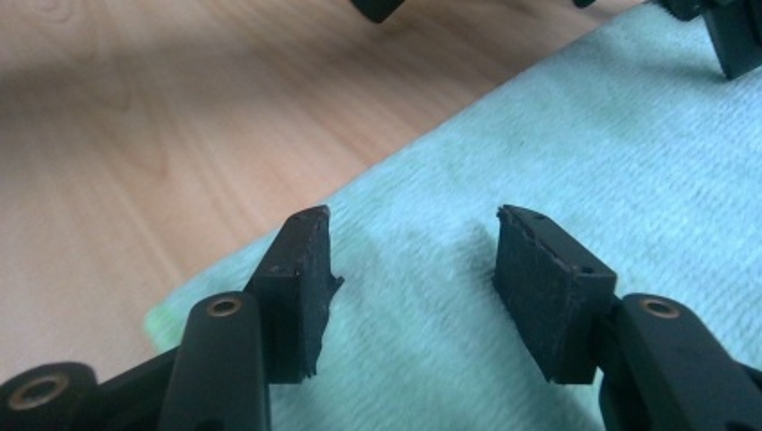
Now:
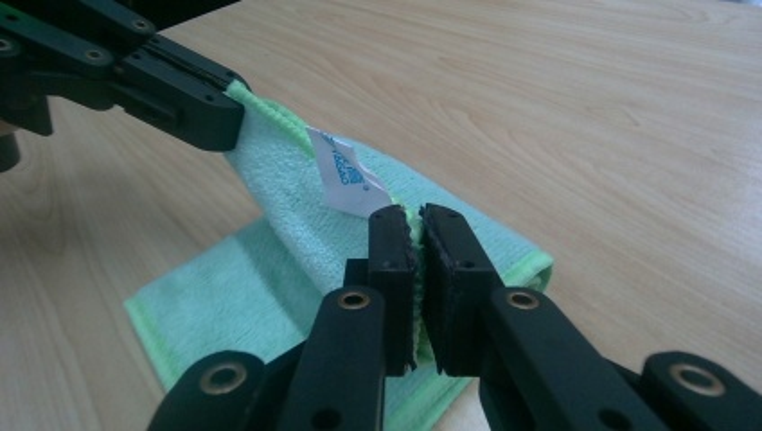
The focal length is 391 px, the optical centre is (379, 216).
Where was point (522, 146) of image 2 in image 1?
out of view
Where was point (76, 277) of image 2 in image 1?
[201, 216]
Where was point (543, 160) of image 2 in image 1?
out of view
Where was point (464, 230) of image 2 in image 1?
on the gripper
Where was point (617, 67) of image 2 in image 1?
out of view
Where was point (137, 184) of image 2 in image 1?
[257, 68]
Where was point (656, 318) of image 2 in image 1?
out of view
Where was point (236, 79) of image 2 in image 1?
moved
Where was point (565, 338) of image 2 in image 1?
on the gripper
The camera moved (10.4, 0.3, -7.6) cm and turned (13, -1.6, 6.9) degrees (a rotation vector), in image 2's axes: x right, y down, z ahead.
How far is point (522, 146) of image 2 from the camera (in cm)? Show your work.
Same point in image 1: out of view, so can't triangulate
Depth: about 22.8 cm
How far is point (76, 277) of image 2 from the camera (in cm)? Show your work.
Same point in image 1: (201, 216)
Lens distortion: small
Corrected for the turn = (201, 216) rotated by (-13, 1.6, -6.9) degrees = (215, 327)
Shift in x = 215 - 76 = 139 px
Pixels from centre = 215 - 379 = -164 px
Depth = (focal length * move right - pixels from centre * move ahead) / shift = (391 * 10.4 - (-164) * (-7.6)) / 139 = (4066.4 - 1246.4) / 139 = 2820 / 139 = 20.3 cm
